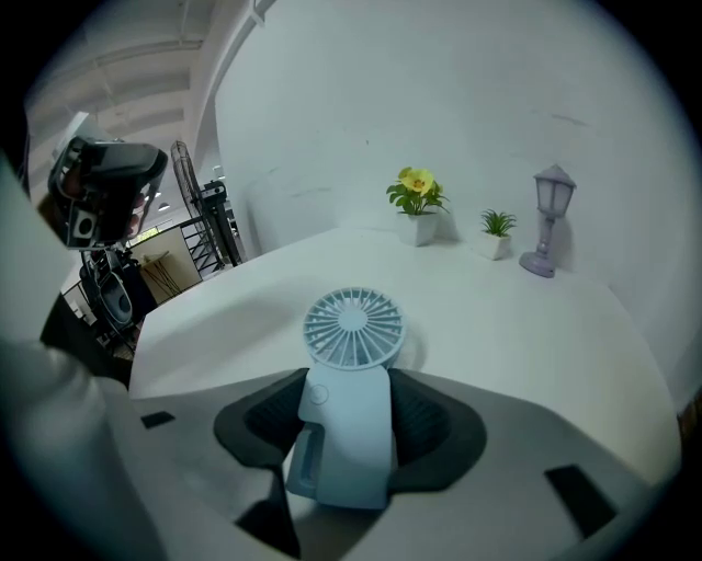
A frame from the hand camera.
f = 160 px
**Question:** How far does the camera sit from pixel (499, 282)?
**Answer:** 197 millimeters

**Question:** What depth does the camera see pixel (456, 282) at?
**Answer:** 212 millimeters

**Question:** am i right that pixel (314, 336) is further from camera than pixel (466, 271)
Write 1 for yes and 0 for no.
**Answer:** 0

**Question:** From this vantage point, how far off is pixel (475, 317)?
**Answer:** 153 millimeters

**Question:** What's the distance to pixel (472, 358) from the camera position?
**Answer:** 115 millimeters

**Question:** How far into the scene is pixel (411, 202), counting from the camera?
**Answer:** 278 millimeters

**Question:** Straight-line distance, pixel (456, 282) to pixel (466, 271)?
**Answer:** 44 millimeters

**Question:** How far from pixel (472, 358) is pixel (475, 317)?
**Answer:** 57 millimeters

